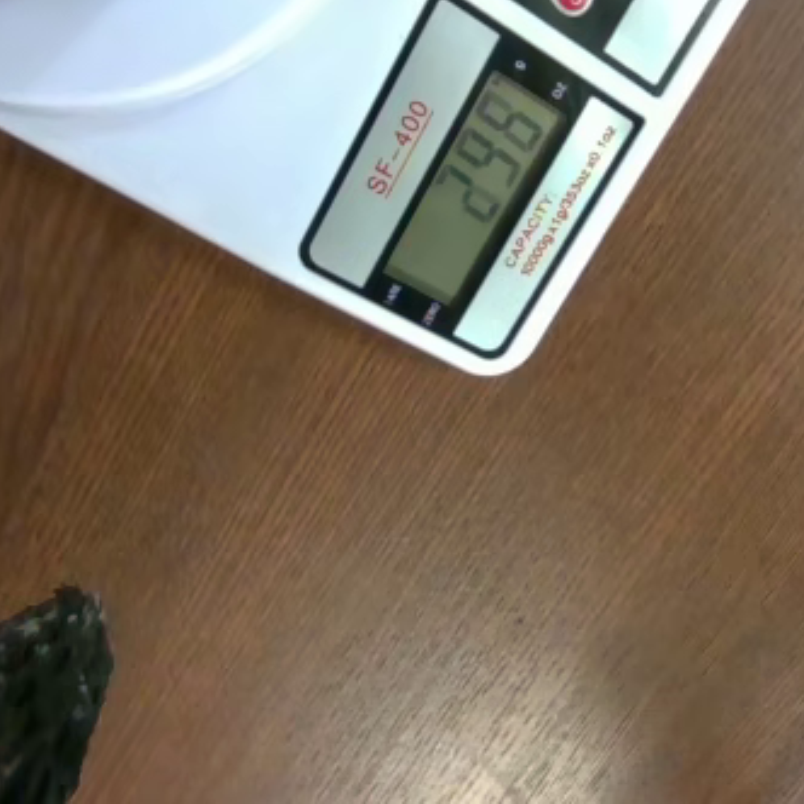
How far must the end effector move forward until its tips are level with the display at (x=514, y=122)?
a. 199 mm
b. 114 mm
b
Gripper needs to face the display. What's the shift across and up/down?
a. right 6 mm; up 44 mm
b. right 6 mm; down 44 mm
a
